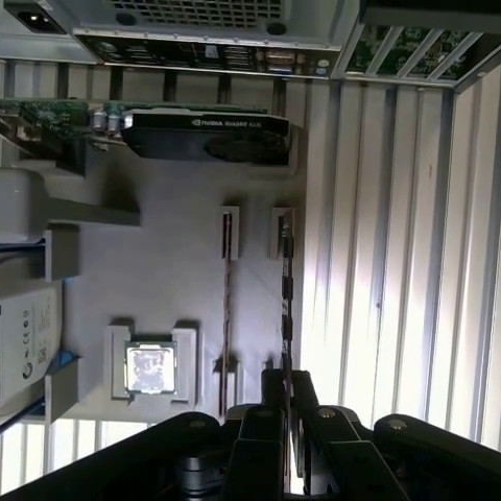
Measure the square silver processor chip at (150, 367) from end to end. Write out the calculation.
True size ≈ 3.5 cm
Opposite edges: (150, 343), (150, 394)
Apparent size = 394 − 343 = 51 px
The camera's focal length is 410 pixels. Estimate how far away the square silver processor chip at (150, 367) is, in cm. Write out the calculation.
Distance = focal length × true size / apparent size = 410 × 3.5 / 51 = 28.1 cm
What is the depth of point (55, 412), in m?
0.269
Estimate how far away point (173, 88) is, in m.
0.292
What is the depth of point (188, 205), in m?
0.290
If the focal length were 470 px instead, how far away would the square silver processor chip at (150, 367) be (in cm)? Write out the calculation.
Distance = focal length × true size / apparent size = 470 × 3.5 / 51 = 32.3 cm
